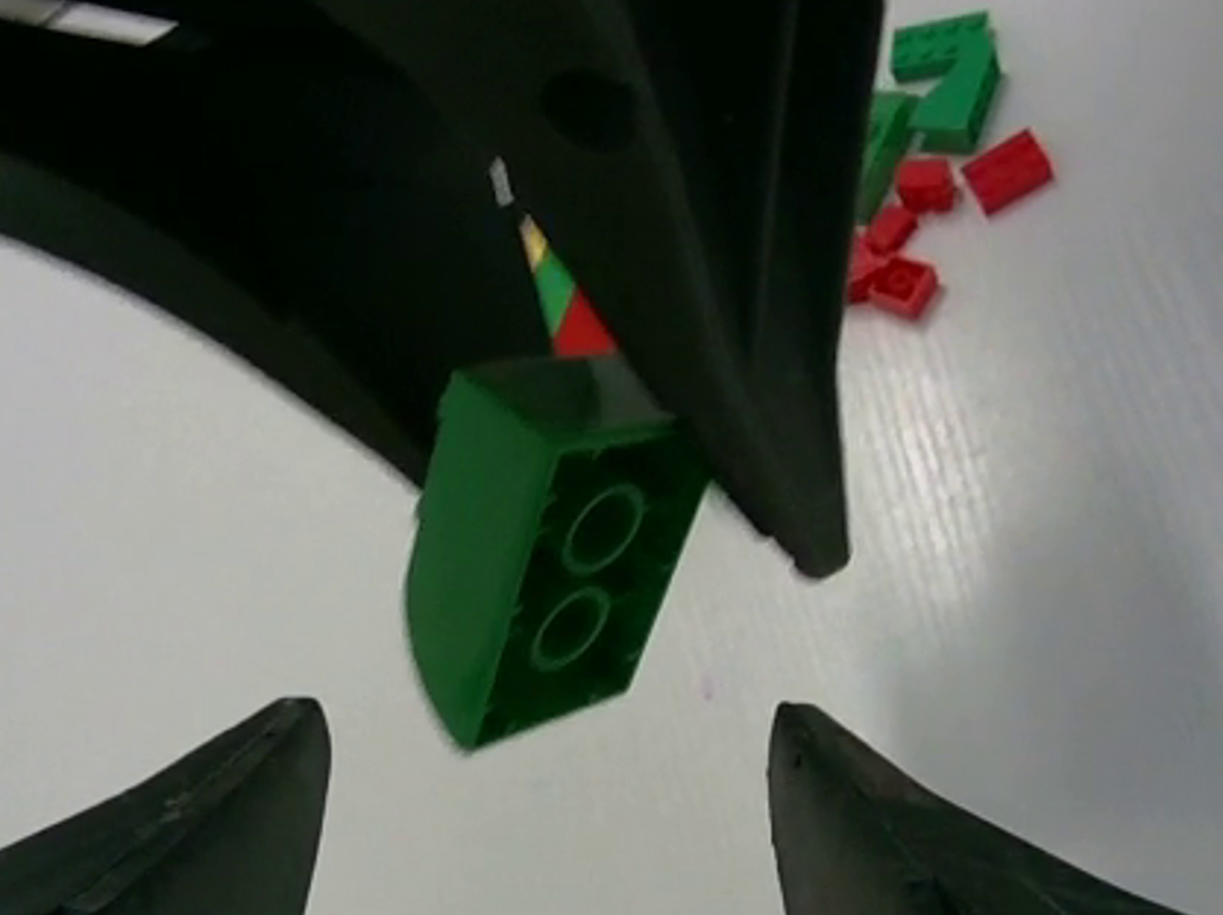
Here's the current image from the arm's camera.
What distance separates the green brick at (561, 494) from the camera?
roughly 0.137 meters
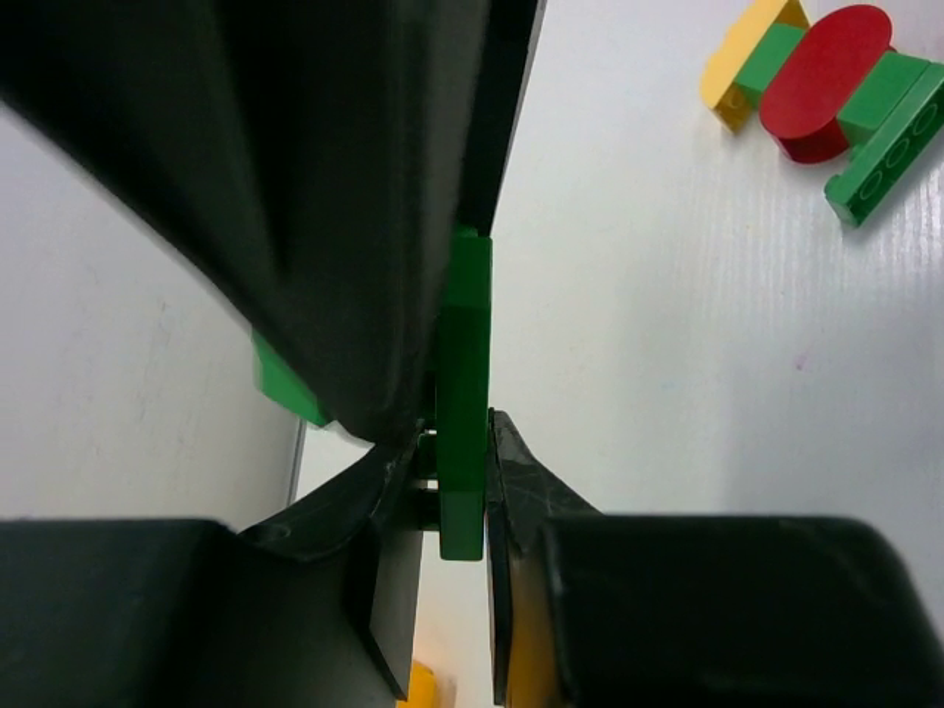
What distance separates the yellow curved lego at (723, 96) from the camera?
roughly 0.291 meters
